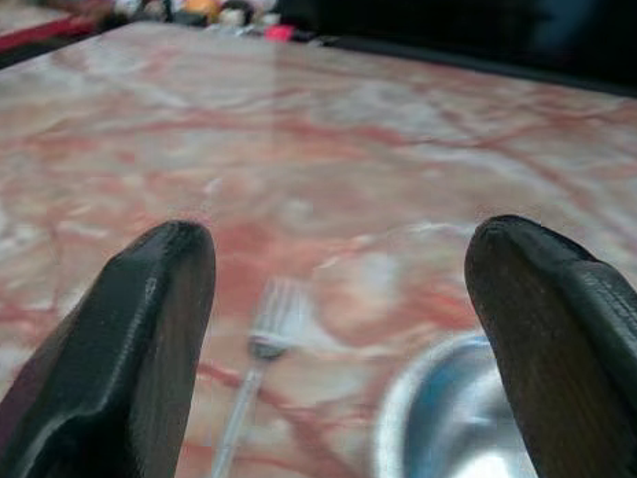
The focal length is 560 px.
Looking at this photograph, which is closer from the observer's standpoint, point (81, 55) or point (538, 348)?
point (538, 348)

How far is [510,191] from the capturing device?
0.488 meters

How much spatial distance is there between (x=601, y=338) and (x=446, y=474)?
183 mm

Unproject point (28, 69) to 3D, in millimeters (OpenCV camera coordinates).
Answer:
(-343, -200, 638)

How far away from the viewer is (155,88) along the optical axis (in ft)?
2.031

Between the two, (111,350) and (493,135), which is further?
(493,135)

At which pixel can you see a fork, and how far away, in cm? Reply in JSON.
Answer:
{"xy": [249, 386], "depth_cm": 27.0}

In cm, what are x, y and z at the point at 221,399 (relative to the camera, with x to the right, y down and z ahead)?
(-4.5, 7.4, 26.2)

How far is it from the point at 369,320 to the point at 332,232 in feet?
0.303

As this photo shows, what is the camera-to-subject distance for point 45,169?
429mm

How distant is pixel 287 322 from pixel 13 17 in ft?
2.683

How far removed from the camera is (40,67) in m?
0.643

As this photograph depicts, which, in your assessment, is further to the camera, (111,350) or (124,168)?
(124,168)

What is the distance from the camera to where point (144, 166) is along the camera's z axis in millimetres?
451

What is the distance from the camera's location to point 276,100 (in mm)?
626

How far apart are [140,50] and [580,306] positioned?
803 mm

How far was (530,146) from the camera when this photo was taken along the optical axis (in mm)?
593

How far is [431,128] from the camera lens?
1.978 feet
